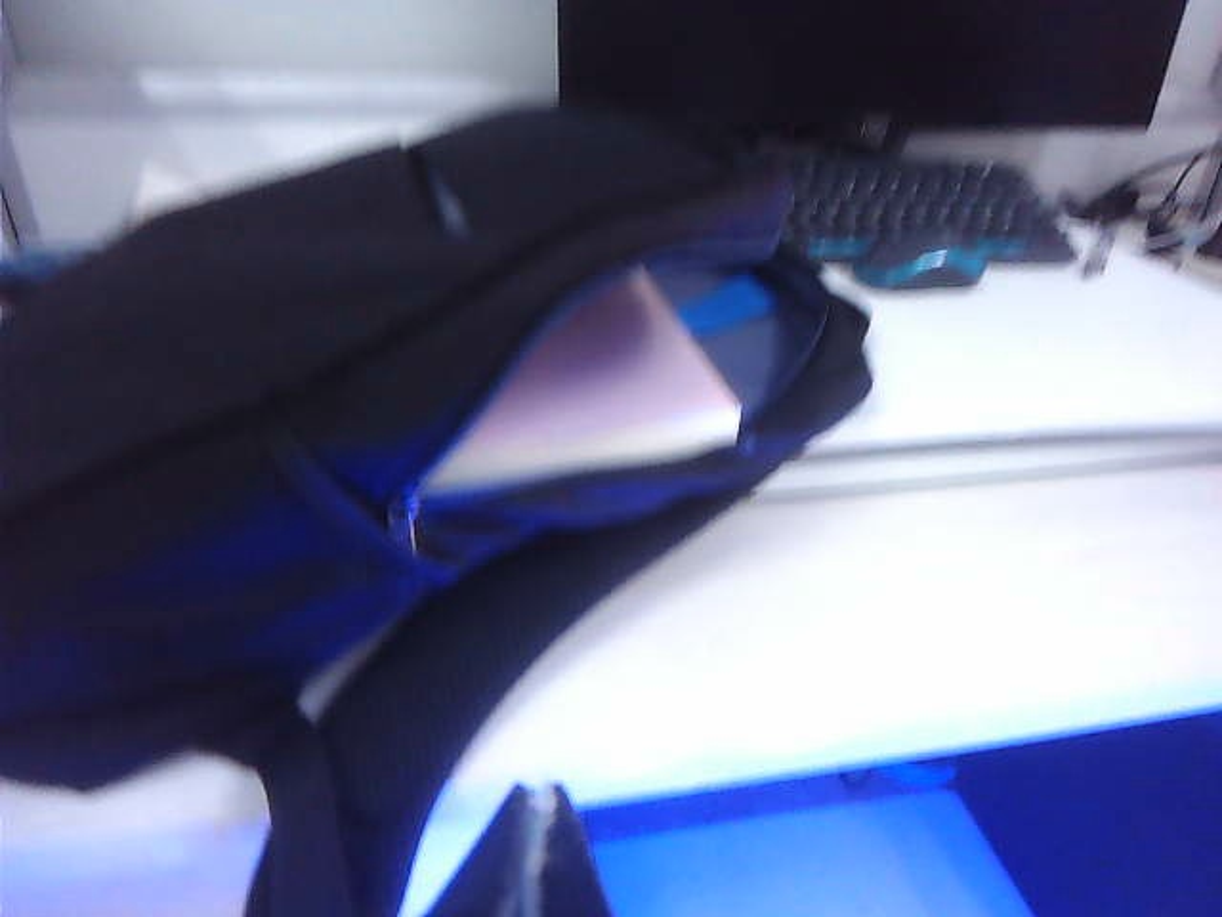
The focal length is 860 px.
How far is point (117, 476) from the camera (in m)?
0.30
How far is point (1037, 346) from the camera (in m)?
0.58
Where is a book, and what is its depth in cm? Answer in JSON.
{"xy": [617, 390], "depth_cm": 40.1}
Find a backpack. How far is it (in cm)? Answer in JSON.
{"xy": [239, 386], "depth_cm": 31.9}
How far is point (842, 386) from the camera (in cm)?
44.6
